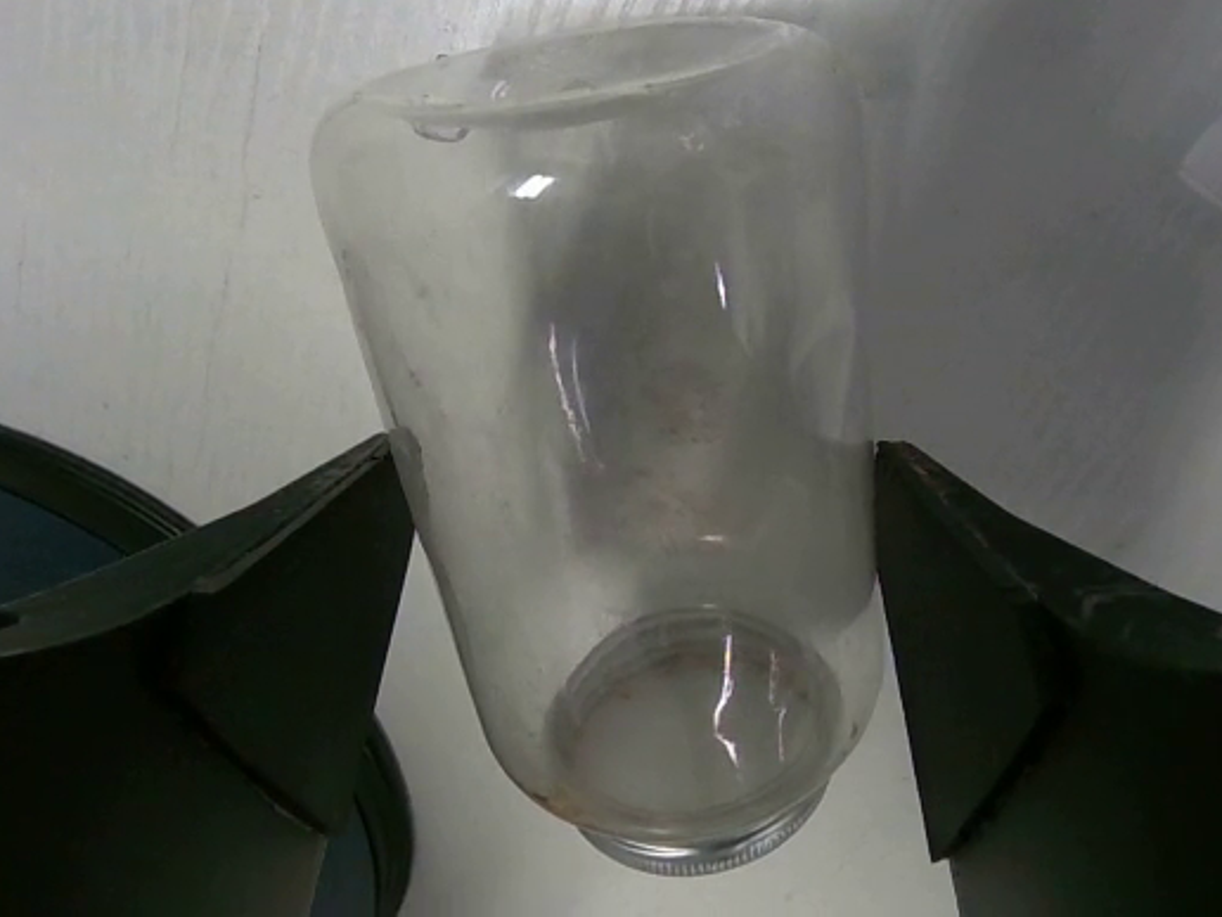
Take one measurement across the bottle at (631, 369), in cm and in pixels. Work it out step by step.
Physical size ~ 13.5 cm
Edges: (564, 33), (730, 865)
Size in pixels = sqrt((730 - 564)**2 + (865 - 33)**2) = 848 px
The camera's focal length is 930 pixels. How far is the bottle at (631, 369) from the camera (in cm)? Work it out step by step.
Depth = focal length * physical size / size in pixels = 930 * 13.5 / 848 = 14.8 cm
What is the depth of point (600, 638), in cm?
14.5
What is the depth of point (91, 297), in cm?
19.9
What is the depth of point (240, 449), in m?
0.210
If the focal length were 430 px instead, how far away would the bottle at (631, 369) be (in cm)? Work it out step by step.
Depth = focal length * physical size / size in pixels = 430 * 13.5 / 848 = 6.8 cm
